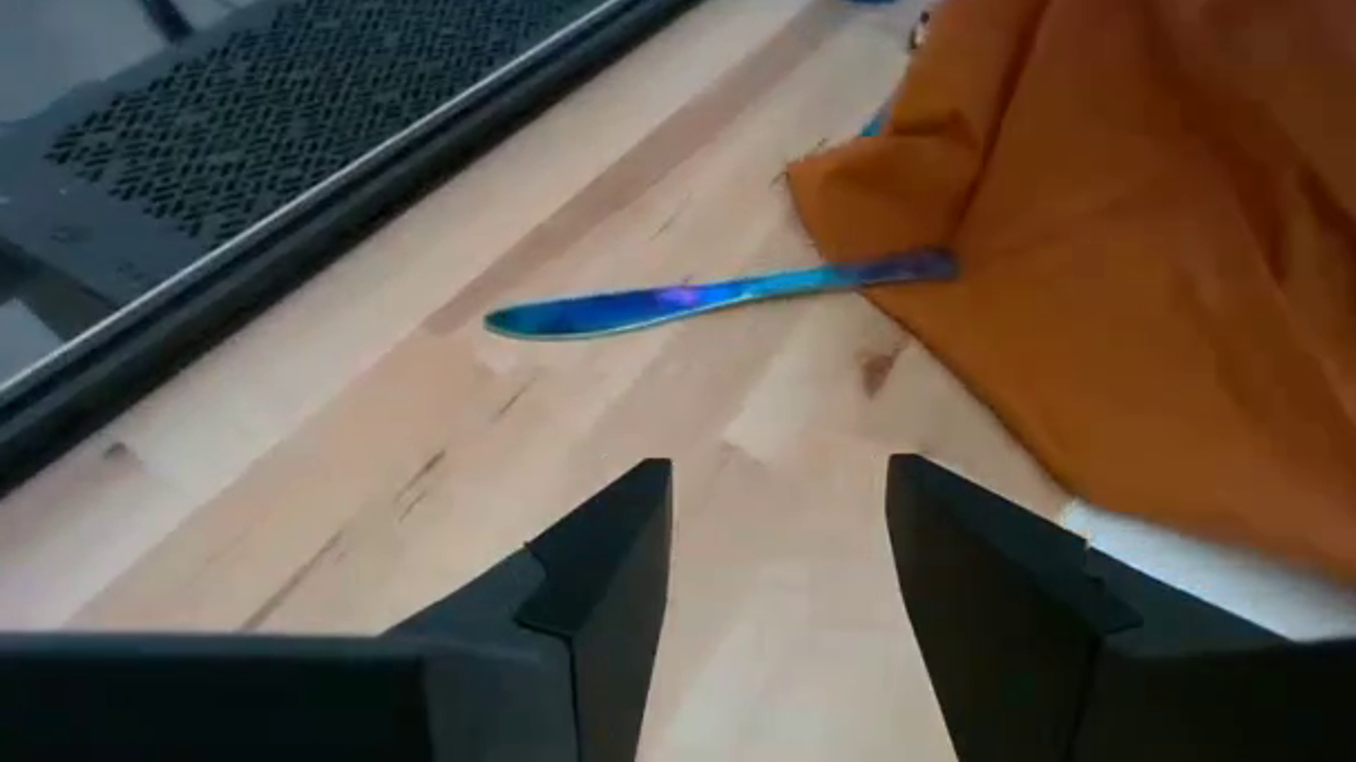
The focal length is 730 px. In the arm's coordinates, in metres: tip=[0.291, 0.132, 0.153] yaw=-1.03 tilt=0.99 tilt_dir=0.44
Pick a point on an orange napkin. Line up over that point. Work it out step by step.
Orange napkin: pixel (1153, 144)
Going straight down, the gripper lands at: (682, 713)
Error right in the image ≈ 0.175 m
Error up in the image ≈ 0.195 m
Image right, in the arm's axes = (cos(yaw), sin(yaw)) = (cos(-1.03), sin(-1.03)) = (0.515, -0.857)
Image up, in the arm's axes = (-sin(yaw), cos(yaw)) = (0.857, 0.515)
Move = error right × image right + error up × image up = 0.175 × (0.515, -0.857) + 0.195 × (0.857, 0.515) = (0.257, -0.050) m
New position = tip + move = (0.291, 0.132) + (0.257, -0.050) = (0.548, 0.082) m
Distance to move = √(0.257² + (-0.050)²) = 0.262 m
Already lined up (within 0.02 m)? 0.262 ≥ 0.02, so no
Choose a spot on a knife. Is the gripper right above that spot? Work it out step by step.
Knife: pixel (588, 316)
Going straight down, the gripper lands at: (682, 713)
Error right in the image ≈ -0.047 m
Error up in the image ≈ 0.159 m
Image right, in the arm's axes = (cos(yaw), sin(yaw)) = (cos(-1.03), sin(-1.03)) = (0.515, -0.857)
Image up, in the arm's axes = (-sin(yaw), cos(yaw)) = (0.857, 0.515)
Move = error right × image right + error up × image up = -0.047 × (0.515, -0.857) + 0.159 × (0.857, 0.515) = (0.112, 0.122) m
New position = tip + move = (0.291, 0.132) + (0.112, 0.122) = (0.403, 0.254) m
Distance to move = √(0.112² + 0.122²) = 0.166 m
Lined up (within 0.02 m)? 0.166 ≥ 0.02, so no
